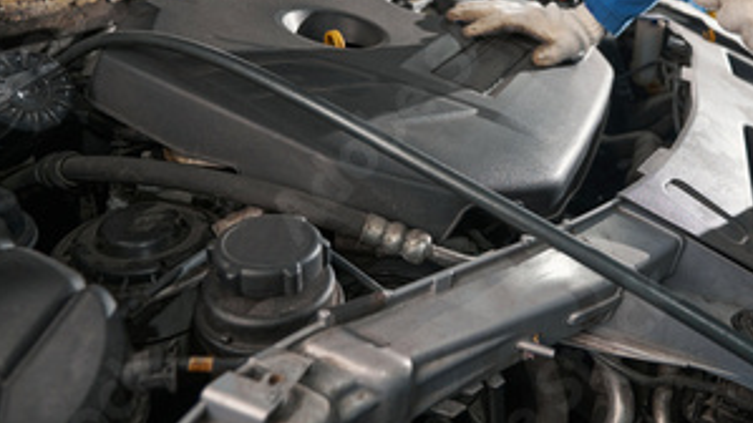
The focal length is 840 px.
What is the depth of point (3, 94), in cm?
66.0
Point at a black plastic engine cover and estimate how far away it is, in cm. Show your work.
Location: (363, 81)
Opposite edges: (101, 61), (600, 122)
Size in pixels = sqrt((600 - 101)^2 + (122 - 61)^2) = 503 px
True size ≈ 44.5 cm
Depth = focal length * true size / size in pixels = 840 * 44.5 / 503 = 74.3 cm
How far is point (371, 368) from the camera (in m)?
0.490
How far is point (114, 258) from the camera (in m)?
0.616
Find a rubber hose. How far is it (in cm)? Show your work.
Location: (187, 182)
Opposite edges: (6, 180), (363, 215)
Size in pixels = sqrt((363 - 6)^2 + (215 - 180)^2) = 359 px
True size ≈ 28.3 cm
Depth = focal length * true size / size in pixels = 840 * 28.3 / 359 = 66.2 cm
